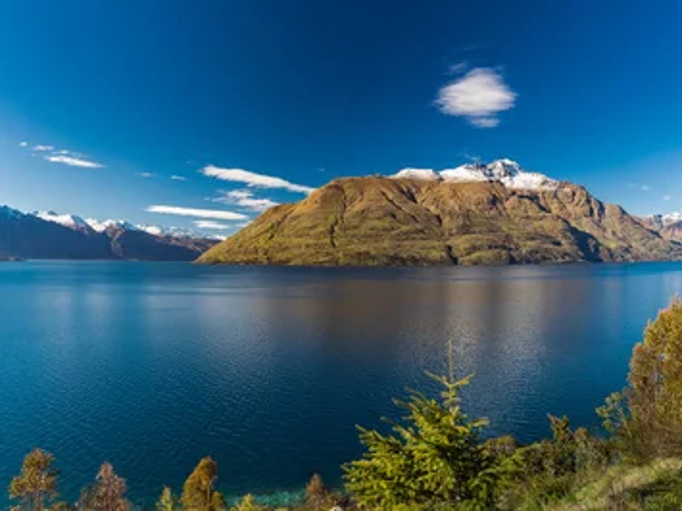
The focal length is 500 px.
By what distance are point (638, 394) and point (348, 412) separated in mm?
35208

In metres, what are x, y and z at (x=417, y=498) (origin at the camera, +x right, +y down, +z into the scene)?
(3.02, 9.39, 19.08)

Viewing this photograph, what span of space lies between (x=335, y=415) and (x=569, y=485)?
46990 mm

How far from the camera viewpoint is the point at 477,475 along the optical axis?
61.0 feet

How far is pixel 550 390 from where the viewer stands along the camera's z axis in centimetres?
7236

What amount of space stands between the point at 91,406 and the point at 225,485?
3001 centimetres

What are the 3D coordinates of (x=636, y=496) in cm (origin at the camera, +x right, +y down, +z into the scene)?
(981, 797, 1588)

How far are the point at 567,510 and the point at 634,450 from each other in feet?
44.0

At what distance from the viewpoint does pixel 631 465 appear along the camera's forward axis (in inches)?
897

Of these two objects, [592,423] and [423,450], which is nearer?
[423,450]

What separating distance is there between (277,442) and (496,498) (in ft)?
141

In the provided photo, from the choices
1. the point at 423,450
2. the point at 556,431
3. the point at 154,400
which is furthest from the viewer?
the point at 154,400

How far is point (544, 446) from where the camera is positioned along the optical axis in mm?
45235

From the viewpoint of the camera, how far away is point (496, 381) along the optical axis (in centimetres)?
7679

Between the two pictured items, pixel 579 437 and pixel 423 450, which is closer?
pixel 423 450

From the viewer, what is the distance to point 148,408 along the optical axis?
69.0 meters

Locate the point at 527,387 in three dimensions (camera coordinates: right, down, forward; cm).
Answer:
(2839, 1994, 7380)

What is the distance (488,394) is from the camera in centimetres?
7042

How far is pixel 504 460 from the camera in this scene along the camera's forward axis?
19592 mm

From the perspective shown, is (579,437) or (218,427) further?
(218,427)

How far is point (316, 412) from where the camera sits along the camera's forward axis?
66.9 meters

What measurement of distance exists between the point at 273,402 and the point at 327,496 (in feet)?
86.6

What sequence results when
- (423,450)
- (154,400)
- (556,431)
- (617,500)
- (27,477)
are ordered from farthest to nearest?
(154,400)
(556,431)
(27,477)
(423,450)
(617,500)
